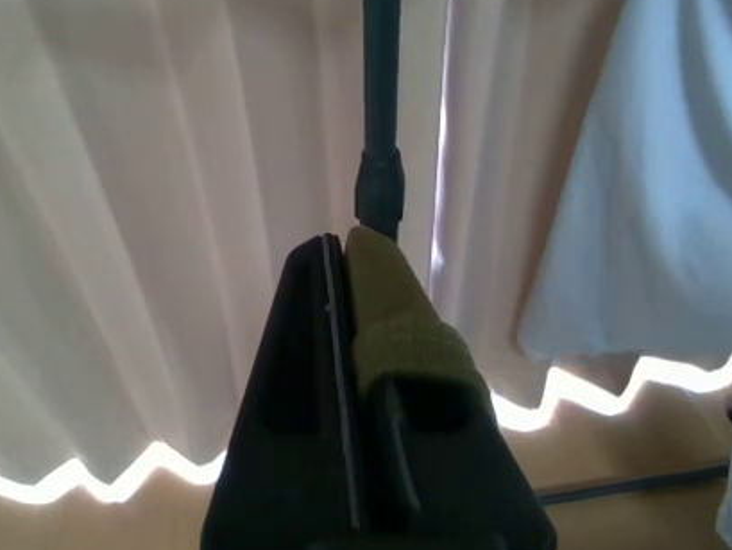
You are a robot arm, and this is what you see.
> Which of the point at (224,104) and the point at (144,317) is at the front, depth-wise?
The closer one is the point at (224,104).
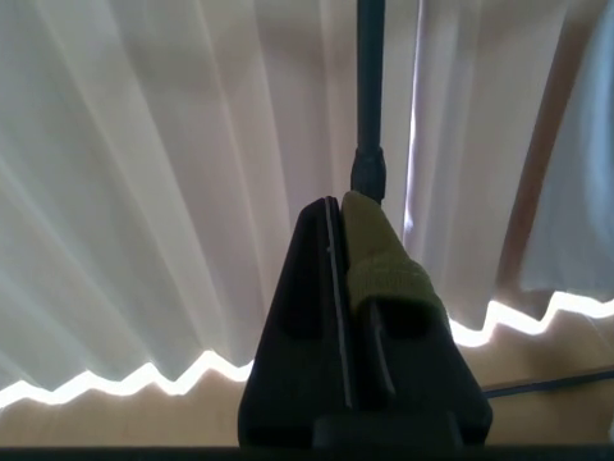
> Which of the point at (284,174) and the point at (109,295) is at the front, depth-wise?
The closer one is the point at (284,174).
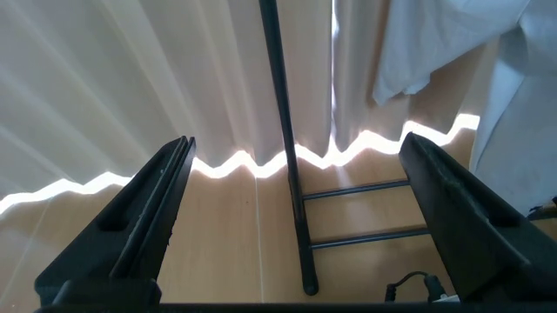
> Which of the point at (260,92) and the point at (370,176) is at the front, depth-wise?
The closer one is the point at (260,92).
